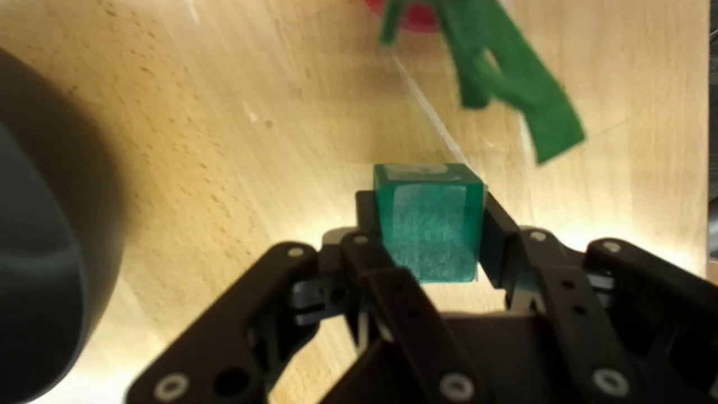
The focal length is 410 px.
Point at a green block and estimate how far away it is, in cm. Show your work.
Position in the image: (429, 194)
Edge pixels: (380, 223), (481, 223)
Apparent size = 481 - 380 = 101 px
Physical size ≈ 3.6 cm
Depth = focal length · physical size / apparent size = 410 · 3.6 / 101 = 14.6 cm
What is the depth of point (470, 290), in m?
0.215
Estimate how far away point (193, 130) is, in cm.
19.3
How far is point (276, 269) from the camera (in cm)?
10.9
